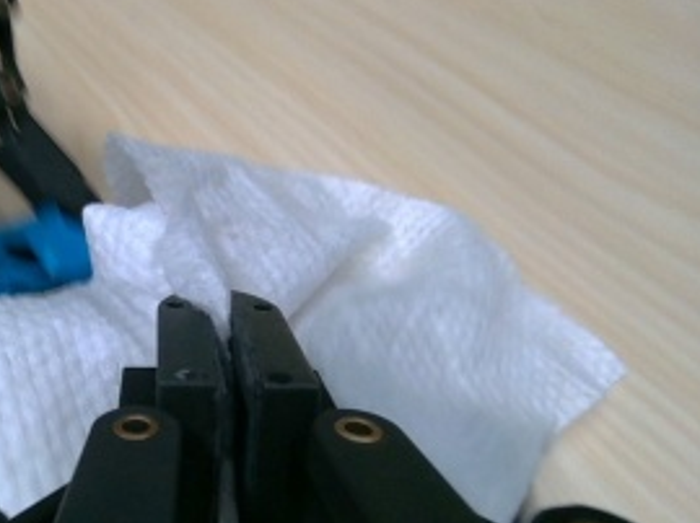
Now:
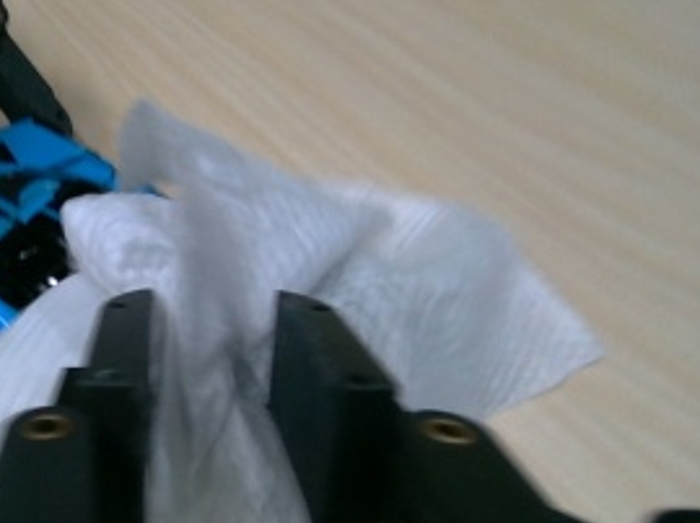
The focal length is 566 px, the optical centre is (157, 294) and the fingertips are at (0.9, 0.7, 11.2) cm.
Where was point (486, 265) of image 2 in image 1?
[617, 380]
